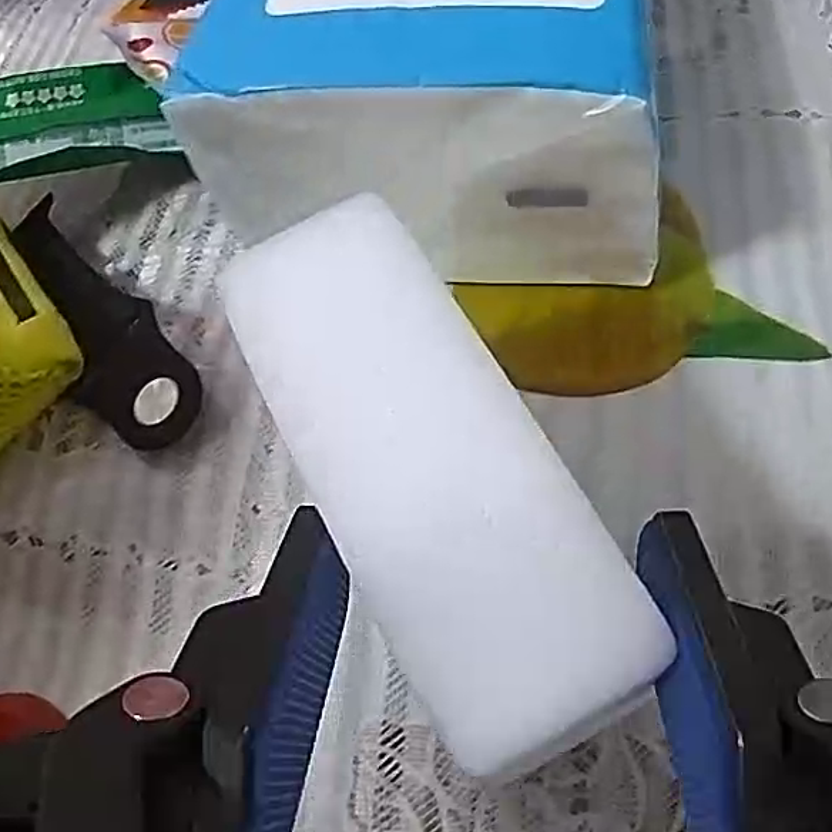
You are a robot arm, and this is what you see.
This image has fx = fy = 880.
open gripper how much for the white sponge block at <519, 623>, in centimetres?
2.9 centimeters
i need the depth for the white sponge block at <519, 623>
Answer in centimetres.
9.6 centimeters
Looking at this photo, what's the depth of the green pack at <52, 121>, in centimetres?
20.0 centimeters
